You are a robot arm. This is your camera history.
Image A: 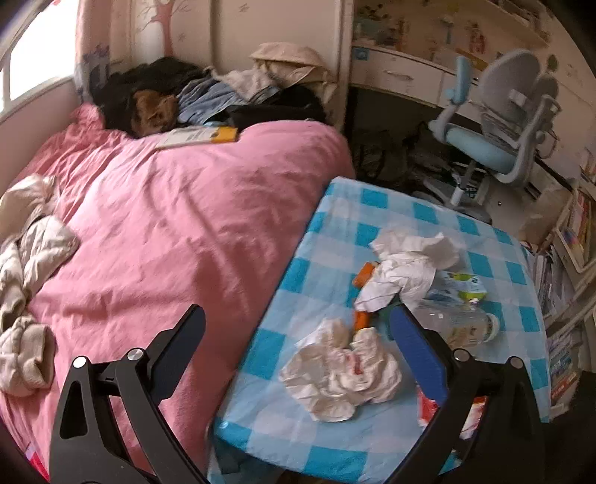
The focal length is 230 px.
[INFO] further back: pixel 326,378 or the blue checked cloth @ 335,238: the blue checked cloth @ 335,238
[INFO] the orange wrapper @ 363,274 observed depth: 0.287 meters
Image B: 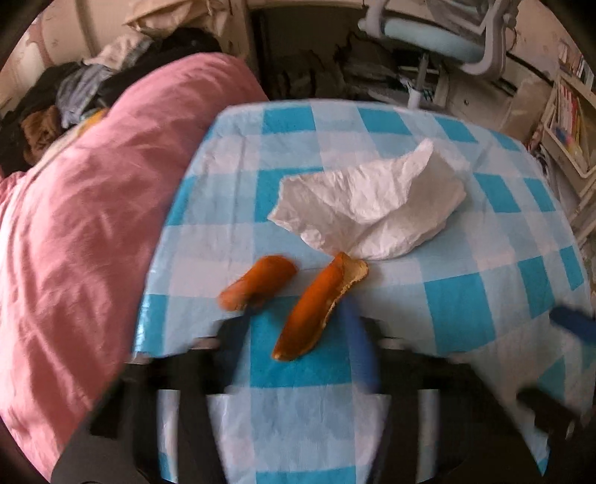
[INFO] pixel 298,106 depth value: 0.246 meters
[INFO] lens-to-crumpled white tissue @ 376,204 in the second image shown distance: 0.105 meters
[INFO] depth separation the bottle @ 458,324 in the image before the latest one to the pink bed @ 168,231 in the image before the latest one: 0.099 meters
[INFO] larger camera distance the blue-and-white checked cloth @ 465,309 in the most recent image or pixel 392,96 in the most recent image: pixel 392,96 in the most recent image
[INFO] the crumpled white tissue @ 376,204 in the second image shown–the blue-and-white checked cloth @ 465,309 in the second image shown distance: 0.103 meters
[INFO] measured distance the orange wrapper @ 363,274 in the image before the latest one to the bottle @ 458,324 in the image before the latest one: 0.139 meters
